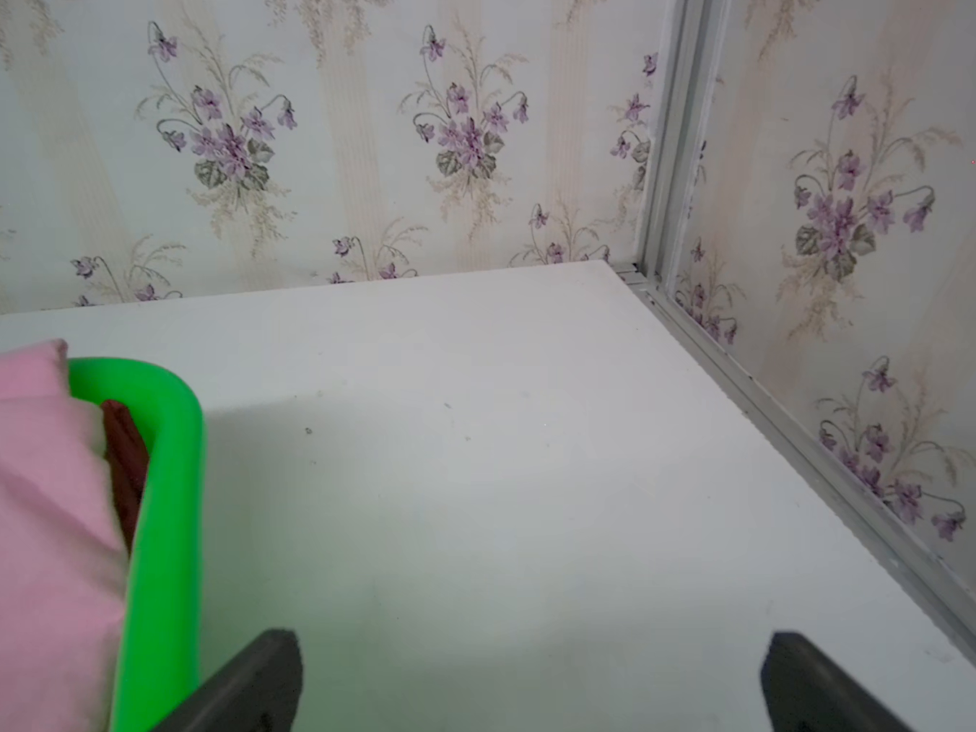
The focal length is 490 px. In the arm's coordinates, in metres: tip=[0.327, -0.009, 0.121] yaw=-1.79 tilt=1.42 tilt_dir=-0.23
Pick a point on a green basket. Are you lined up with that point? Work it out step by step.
Green basket: at (158, 658)
Going straight down, the gripper lands: below the image
Error right in the image ≈ -0.087 m
Error up in the image ≈ 0.010 m
Image right, in the arm's axes = (cos(yaw), sin(yaw)) = (cos(-1.79), sin(-1.79)) = (-0.217, -0.976)
Image up, in the arm's axes = (-sin(yaw), cos(yaw)) = (0.976, -0.217)
Move = error right * image right + error up * image up = -0.087 * (-0.217, -0.976) + 0.010 * (0.976, -0.217) = (0.029, 0.083) m
Goal = tip + move = (0.327, -0.009) + (0.029, 0.083) = (0.356, 0.074) m
Length of the move = sqrt(0.029^2 + 0.083^2) = 0.088 m
Lined up (within 0.02 m)? 0.088 >= 0.02, so no
